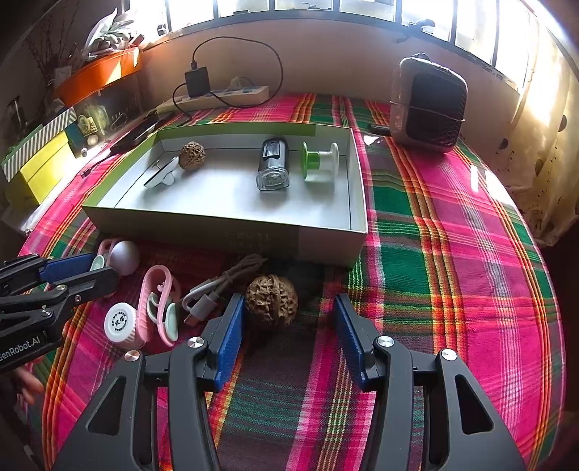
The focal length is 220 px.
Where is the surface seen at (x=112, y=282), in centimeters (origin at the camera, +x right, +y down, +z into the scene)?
(-12.1, 2.7, 11.6)

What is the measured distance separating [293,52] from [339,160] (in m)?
0.365

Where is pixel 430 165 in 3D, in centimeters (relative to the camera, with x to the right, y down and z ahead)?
(18.5, -10.1, 23.3)

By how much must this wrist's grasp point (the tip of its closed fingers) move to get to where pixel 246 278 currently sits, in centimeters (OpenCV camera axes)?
(-2.6, -1.5, 0.2)

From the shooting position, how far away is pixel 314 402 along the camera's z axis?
0.302ft

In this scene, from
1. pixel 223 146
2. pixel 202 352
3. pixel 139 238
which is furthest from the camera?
pixel 223 146

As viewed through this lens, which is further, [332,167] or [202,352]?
[332,167]

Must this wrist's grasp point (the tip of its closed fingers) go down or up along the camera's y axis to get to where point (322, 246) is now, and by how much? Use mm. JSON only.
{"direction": "up", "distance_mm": 35}

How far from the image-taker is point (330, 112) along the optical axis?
1.106ft

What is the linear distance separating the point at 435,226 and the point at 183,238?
0.204 m

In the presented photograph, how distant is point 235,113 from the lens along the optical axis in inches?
13.13

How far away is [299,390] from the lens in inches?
3.81

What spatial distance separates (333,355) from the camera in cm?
10.8

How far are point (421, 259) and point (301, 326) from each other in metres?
0.102

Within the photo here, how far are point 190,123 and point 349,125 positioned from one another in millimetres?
271

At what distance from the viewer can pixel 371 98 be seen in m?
0.412

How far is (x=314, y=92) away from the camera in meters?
0.429

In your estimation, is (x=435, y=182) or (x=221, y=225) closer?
(x=221, y=225)

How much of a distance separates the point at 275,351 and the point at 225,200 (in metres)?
0.129

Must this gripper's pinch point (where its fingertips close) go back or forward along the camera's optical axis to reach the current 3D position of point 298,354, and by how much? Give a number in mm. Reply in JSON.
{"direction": "back", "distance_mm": 20}

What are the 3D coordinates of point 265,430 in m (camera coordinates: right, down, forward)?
(-0.012, 0.094, 0.082)

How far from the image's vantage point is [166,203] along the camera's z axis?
7.28 inches

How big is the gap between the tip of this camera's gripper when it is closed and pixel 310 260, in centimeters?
3.0

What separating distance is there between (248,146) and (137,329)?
0.212 meters

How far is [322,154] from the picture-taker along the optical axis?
181mm

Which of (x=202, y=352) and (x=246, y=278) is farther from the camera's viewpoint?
(x=246, y=278)

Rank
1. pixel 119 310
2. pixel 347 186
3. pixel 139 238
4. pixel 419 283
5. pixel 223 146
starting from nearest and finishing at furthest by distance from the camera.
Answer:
pixel 119 310 < pixel 419 283 < pixel 139 238 < pixel 347 186 < pixel 223 146
